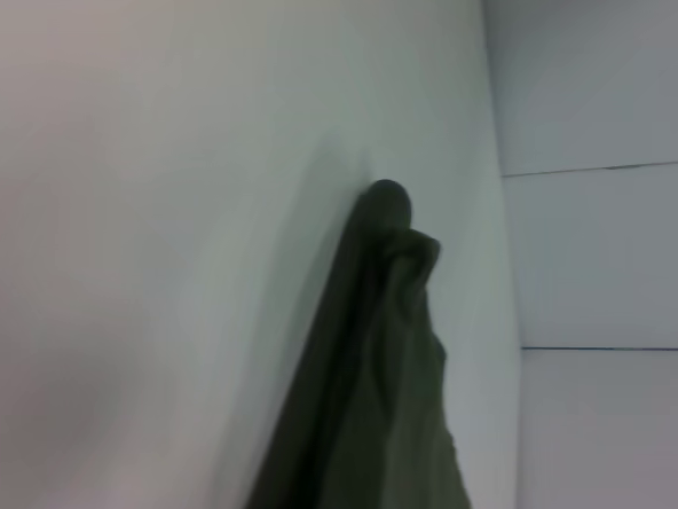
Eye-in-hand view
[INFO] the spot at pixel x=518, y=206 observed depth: 43 inches
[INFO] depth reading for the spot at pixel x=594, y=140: 40 inches
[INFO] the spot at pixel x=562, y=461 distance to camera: 44 inches
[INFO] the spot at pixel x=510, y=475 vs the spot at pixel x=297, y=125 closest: The spot at pixel x=297, y=125
